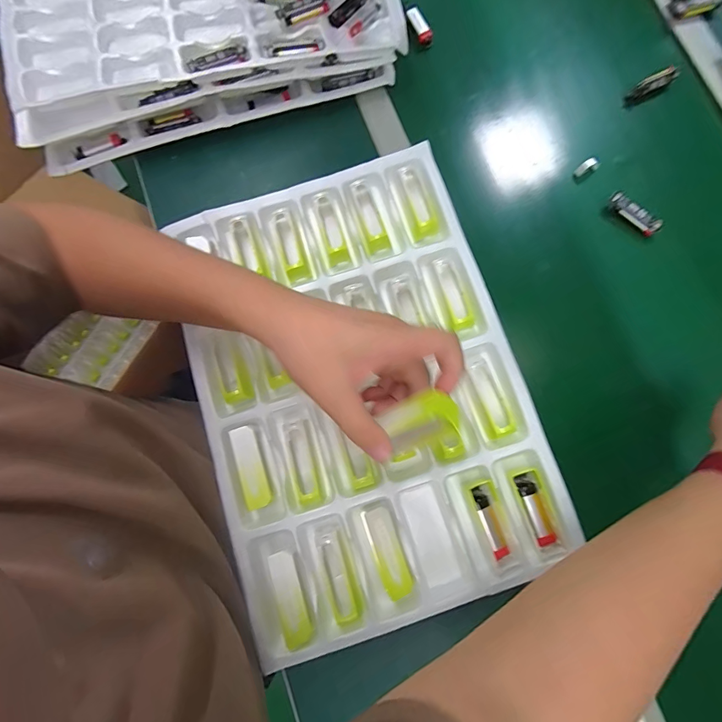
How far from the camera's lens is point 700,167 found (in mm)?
485

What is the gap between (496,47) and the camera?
53.5 cm

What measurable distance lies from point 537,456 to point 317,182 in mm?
371

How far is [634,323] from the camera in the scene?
528 mm

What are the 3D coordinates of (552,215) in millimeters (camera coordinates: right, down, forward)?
(270, -204, 530)

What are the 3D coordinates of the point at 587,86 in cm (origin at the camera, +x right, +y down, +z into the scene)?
(31.4, -38.0, 52.2)

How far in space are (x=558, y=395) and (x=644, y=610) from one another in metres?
0.34

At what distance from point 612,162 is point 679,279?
181 millimetres

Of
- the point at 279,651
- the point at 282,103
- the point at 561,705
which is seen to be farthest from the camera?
the point at 282,103

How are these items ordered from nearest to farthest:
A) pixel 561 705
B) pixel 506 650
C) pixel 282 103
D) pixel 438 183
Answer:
pixel 561 705 → pixel 506 650 → pixel 438 183 → pixel 282 103

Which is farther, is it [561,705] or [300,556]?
[300,556]

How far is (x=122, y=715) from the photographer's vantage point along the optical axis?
178mm

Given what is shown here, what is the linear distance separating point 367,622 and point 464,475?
163 millimetres

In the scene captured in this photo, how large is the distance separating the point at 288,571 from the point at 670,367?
1.781 feet

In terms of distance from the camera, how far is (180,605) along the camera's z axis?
0.25 meters

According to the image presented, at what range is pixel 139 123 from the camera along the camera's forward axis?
18.52 inches

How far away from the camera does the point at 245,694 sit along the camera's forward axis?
243 mm

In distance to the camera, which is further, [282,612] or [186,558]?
[282,612]

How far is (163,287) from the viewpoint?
29.4 centimetres

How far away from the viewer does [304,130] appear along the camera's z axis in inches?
19.90

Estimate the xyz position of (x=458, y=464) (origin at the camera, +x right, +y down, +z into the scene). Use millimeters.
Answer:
(95, 101, 367)

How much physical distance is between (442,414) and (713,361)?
469mm

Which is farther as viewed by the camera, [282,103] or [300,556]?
[282,103]
